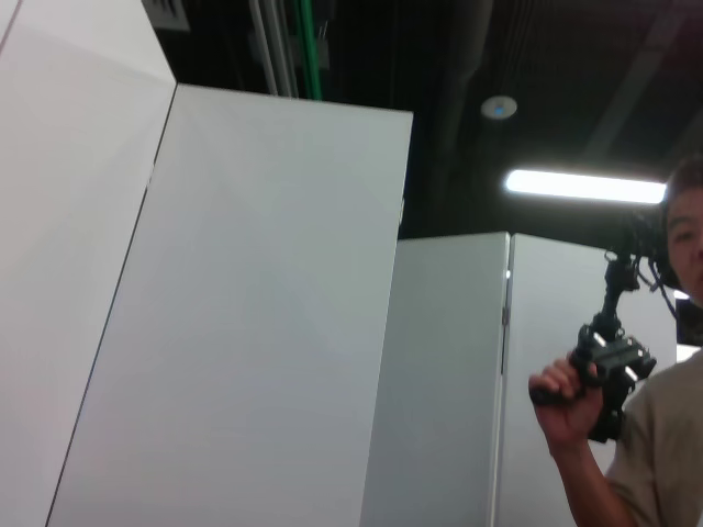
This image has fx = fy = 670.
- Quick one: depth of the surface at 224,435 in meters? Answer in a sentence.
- The camera is 0.89 metres from the surface at 224,435.
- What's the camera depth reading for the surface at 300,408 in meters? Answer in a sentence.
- The surface at 300,408 sits about 0.91 metres away.
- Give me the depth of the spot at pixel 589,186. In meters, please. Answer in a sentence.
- The spot at pixel 589,186 sits about 3.61 metres away.
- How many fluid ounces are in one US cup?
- 8 fluid ounces
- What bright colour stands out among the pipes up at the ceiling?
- One of the pipes is bright green.
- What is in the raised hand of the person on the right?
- A black device with a handle is in the person's hand.
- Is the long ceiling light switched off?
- No, it's on.
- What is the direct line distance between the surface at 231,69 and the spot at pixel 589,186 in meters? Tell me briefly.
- approx 1.97 metres
